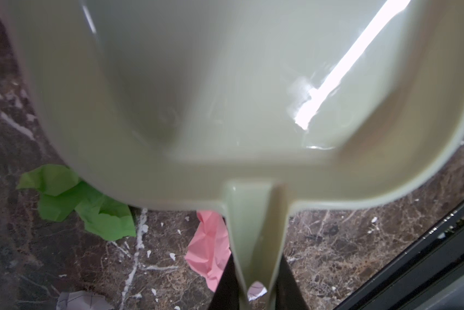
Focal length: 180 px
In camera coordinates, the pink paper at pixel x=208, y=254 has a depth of 14.5 cm.
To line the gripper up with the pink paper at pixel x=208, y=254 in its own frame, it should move 3.7 cm to the left and 4.2 cm down.
